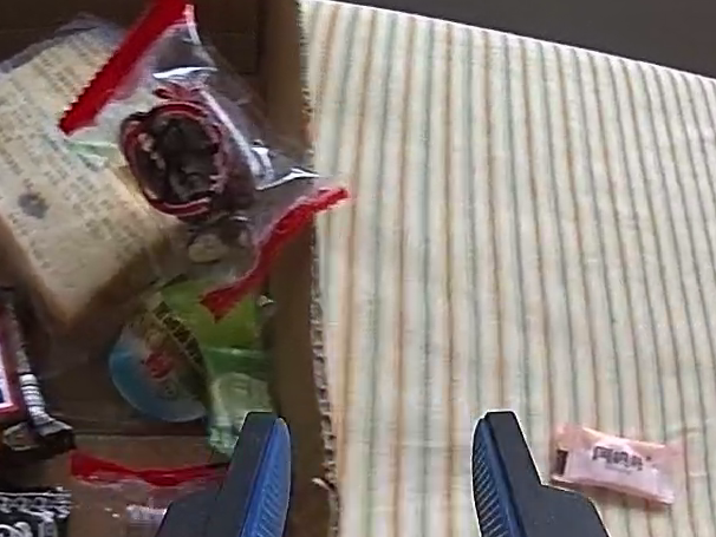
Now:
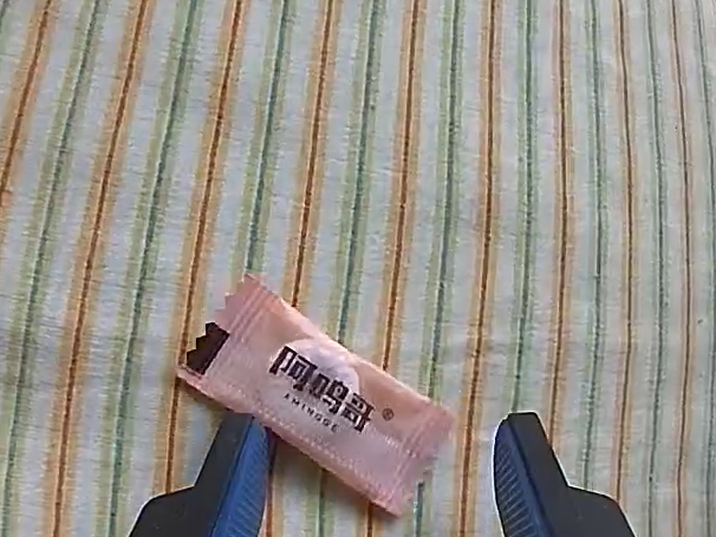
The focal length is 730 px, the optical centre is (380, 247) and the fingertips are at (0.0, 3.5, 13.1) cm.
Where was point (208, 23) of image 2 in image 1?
[530, 287]
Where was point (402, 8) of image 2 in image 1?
[616, 266]
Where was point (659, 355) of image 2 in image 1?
out of view
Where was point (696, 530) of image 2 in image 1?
out of view
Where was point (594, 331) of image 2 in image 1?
out of view
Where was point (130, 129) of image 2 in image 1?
[507, 345]
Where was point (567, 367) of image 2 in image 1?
out of view
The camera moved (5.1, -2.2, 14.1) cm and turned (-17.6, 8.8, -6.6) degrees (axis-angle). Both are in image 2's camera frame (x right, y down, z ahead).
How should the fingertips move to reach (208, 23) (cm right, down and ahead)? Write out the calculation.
In image 1: (530, 287)
Lens distortion: large, but it has little effect on this depth
Corrected for the turn = (530, 287) rotated by (17.6, -8.8, 6.6) degrees = (425, 71)
Parallax in x = 425 - 208 = 217 px
Pixels from centre = 425 - 380 = 45 px
Depth = (focal length * move right - pixels from centre * move ahead) / parallax = (730 * 5.1 - 45 * 14.1) / 217 = (3723 - 634.5) / 217 = 3088.5 / 217 = 14.2 cm
Right of the camera ~ -3.5 cm
Down from the camera ~ -4.6 cm
From the fingertips = (right, down, depth) - fingertips = (-3.5, -4.6, 14.2) - (0.0, 3.5, 13.1) = (-3.5, -8.1, 1.1) cm
Would the fingertips close on that exact spot? no
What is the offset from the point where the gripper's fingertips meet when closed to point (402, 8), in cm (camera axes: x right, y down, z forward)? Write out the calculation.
In image 1: (616, 266)
Lens distortion: too large to triangulate
Estimated depth ~ 15.2 cm
Right of the camera ~ 0.5 cm
Down from the camera ~ -5.2 cm
From the fingertips = (right, down, depth) - fingertips = (0.5, -5.2, 15.2) - (0.0, 3.5, 13.1) = (0.5, -8.7, 2.1) cm
Would the fingertips close on that exact spot? no
